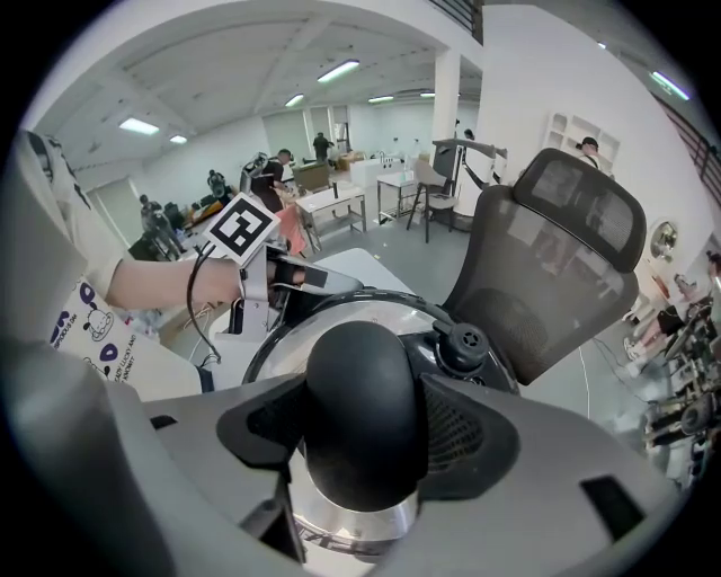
Operator: how far between the surface at [321, 141] and the surface at [452, 249]
1. 5.04 meters
2. 1.32 meters
3. 2.58 meters
Robot: 1
Operator: how far is it the surface at [331, 193] to the surface at [482, 192]
1. 0.55 meters
2. 0.99 meters
3. 1.79 meters
4. 3.25 meters
Robot: 3
Operator: How big is the depth gap between the surface at [321, 141] and the surface at [516, 347]?
1. 1.13 meters
2. 0.63 meters
3. 2.01 meters
4. 3.58 meters
Robot: 4
Operator: Is the surface at [452, 249] less than 0.8 meters out from the lens?
1. No
2. Yes
Robot: 1
Operator: For this image, is the camera closer to the surface at [331, 193] or not, when compared with the surface at [482, 192]?
1. No
2. Yes
Robot: 1
Operator: Does the camera see the surface at [409, 239] from a shorter distance than the surface at [395, 167]?
1. No
2. Yes
Robot: 2
